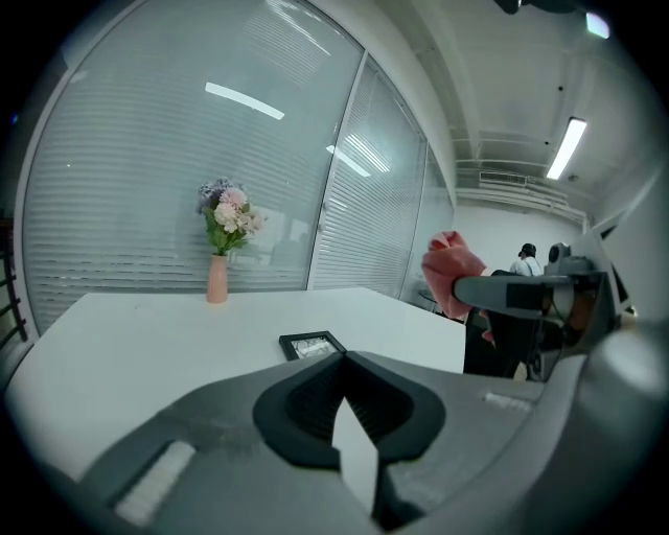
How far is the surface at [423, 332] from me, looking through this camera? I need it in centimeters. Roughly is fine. I'd say 46 centimeters.
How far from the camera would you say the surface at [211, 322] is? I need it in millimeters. I'd say 275 millimeters.
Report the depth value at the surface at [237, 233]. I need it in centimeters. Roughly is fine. Around 33 centimeters.
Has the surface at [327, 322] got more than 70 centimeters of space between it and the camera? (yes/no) No.
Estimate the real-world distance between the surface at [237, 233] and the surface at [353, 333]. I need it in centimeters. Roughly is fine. Straight line: 37 centimeters.
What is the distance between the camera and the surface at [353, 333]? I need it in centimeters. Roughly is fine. About 38 centimeters.
